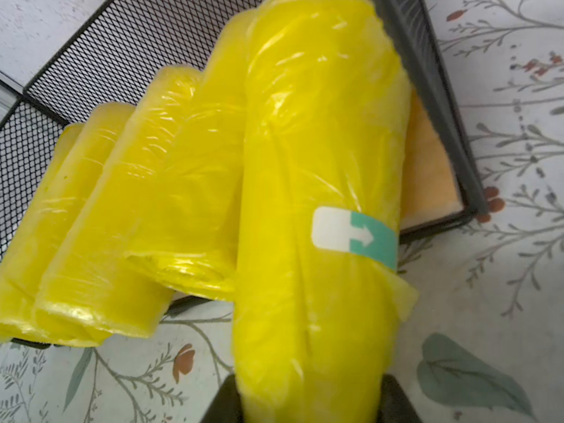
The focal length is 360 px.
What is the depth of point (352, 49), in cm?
11.4
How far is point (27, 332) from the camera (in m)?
0.183
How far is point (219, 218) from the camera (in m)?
0.135
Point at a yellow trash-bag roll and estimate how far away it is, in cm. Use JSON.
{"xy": [322, 301], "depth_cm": 8.7}
